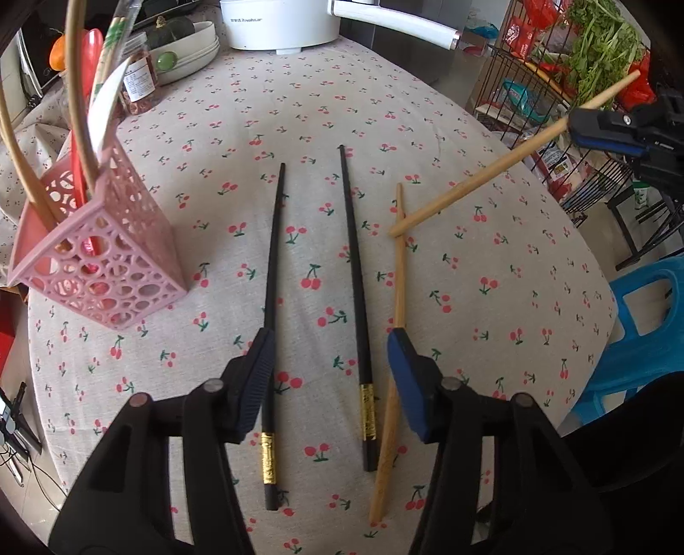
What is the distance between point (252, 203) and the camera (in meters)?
0.189

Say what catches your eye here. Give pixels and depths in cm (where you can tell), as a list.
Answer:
- white pot (281, 21)
- round table (427, 127): 25.1 cm
- pink lattice holder (111, 265): 9.5 cm
- jar (139, 77)

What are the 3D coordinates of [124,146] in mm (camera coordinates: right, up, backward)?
(-249, 147, -218)

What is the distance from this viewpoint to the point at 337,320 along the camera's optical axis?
0.155 m

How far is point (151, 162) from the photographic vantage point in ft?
0.682

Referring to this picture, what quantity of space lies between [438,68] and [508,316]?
114.7 centimetres

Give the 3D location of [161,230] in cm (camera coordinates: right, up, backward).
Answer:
(-11.2, 2.5, -14.8)

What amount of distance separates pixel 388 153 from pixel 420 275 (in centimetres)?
12.4

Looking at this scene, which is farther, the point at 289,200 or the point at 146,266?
the point at 289,200

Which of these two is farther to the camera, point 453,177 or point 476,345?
point 453,177

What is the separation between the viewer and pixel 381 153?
8.79 inches

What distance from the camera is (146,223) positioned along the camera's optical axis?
0.397 ft

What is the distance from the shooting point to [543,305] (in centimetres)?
16.0

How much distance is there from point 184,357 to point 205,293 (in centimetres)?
4.4

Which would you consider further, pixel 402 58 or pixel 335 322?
pixel 402 58

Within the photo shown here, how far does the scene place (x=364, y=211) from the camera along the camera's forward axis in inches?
7.53

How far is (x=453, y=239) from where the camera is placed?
184 mm

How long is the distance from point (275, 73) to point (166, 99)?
0.164 metres
